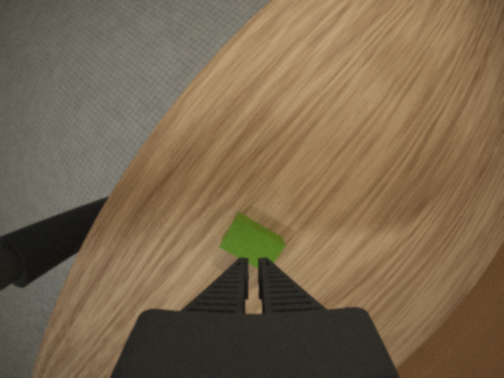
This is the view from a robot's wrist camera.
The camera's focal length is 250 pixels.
gripper-frame in-plane TCP move to pixel 420,276 (cm; positive means right and down): +23, +9
hand move to pixel 499,140 (cm; count right and down and forward as positive): +37, -10, +11
remaining TCP advance to the block (cm): 6
fingers to pixel 420,276 forward along the tool axis (cm): 8
